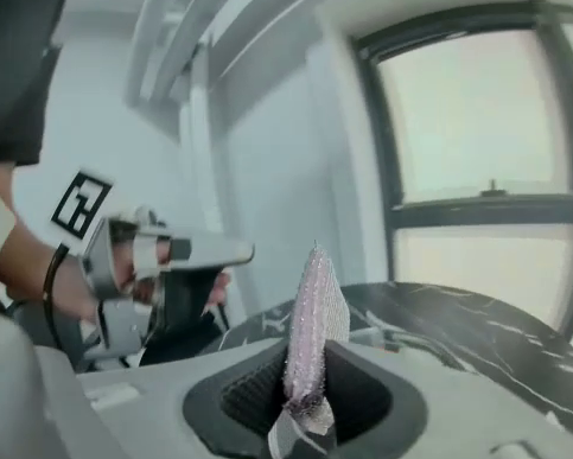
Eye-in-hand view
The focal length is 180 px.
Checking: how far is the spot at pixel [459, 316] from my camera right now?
Close to 255 mm.

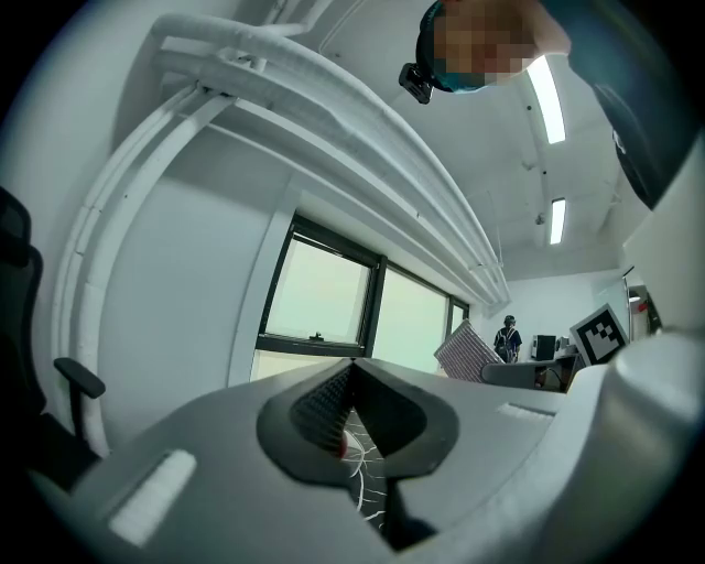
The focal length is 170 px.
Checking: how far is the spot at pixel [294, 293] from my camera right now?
Close to 1154 mm.

